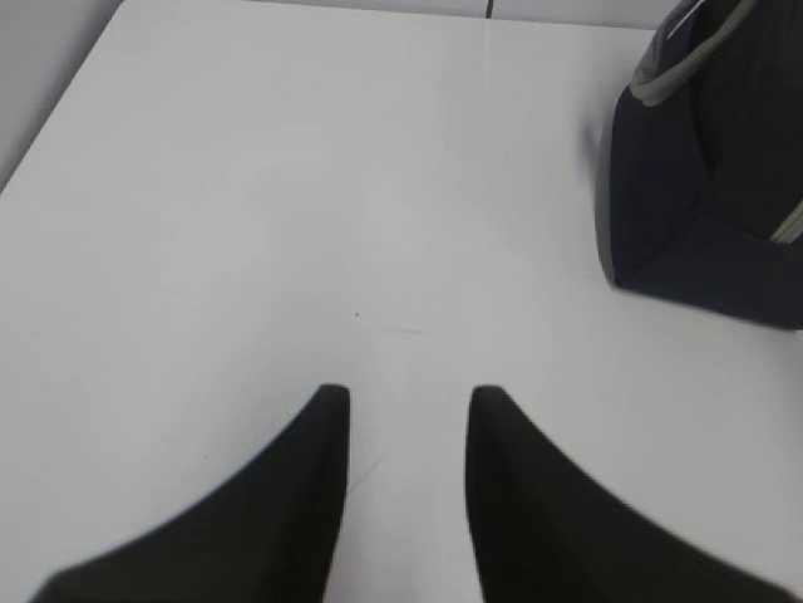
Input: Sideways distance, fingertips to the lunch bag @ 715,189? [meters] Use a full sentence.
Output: Taken left-right from the claw, the lunch bag @ 715,189 is located 0.186 m to the right.
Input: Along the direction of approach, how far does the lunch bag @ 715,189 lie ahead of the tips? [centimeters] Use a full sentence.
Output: Measured along the approach axis, the fingertips are short of the lunch bag @ 715,189 by 27.2 cm.
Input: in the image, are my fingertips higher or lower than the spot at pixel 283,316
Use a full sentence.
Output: In the image, the fingertips appear lower than the spot at pixel 283,316.
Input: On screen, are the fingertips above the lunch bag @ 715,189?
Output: No.
